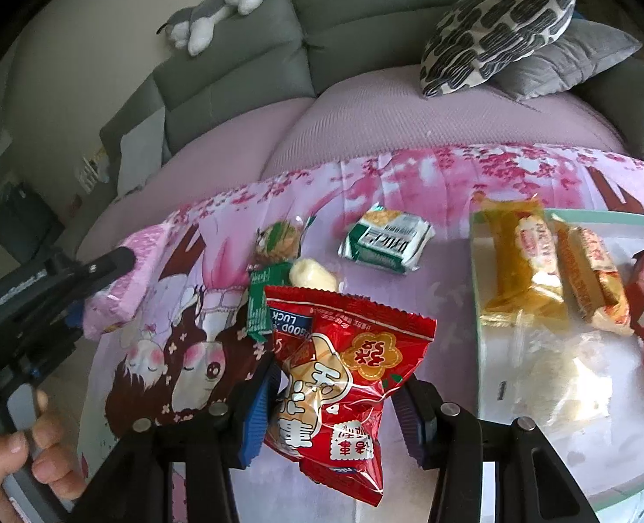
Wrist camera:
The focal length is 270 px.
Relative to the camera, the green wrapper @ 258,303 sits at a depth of 0.232 m.
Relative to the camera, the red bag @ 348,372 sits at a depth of 0.089 m.
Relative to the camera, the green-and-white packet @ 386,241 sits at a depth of 0.218 m.
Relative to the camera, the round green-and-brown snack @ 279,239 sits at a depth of 0.284 m.
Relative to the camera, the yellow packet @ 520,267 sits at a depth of 0.133 m.
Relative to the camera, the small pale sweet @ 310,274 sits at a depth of 0.219 m.
